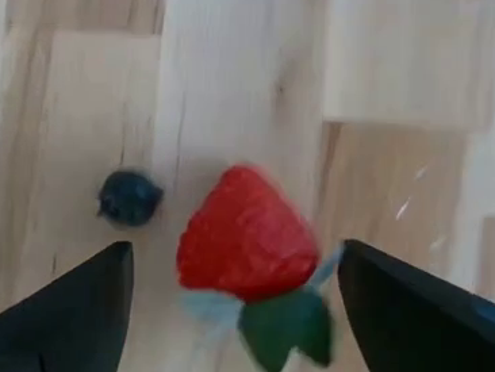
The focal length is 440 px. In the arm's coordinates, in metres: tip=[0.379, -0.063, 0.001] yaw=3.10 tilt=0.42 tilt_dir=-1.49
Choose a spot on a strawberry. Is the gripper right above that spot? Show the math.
Strawberry: at (248, 252)
Where the gripper would land: (241, 259)
Offset right in the image ≈ 0.000 m
Offset up in the image ≈ 0.004 m
Image right, in the arm's axes = (cos(yaw), sin(yaw)) = (cos(3.10), sin(3.10)) = (-0.999, 0.042)
Image up, in the arm's axes = (-sin(yaw), cos(yaw)) = (-0.042, -0.999)
Move = offset right · image right + offset up · image up = 0.000 · (-0.999, 0.042) + 0.004 · (-0.042, -0.999) = (0.000, -0.004) m
New position = tip + move = (0.379, -0.063) + (0.000, -0.004) = (0.379, -0.067) m
Distance to move = √(0.000² + (-0.004)²) = 0.004 m
Lined up (within 0.02 m)? 0.004 < 0.02, so yes
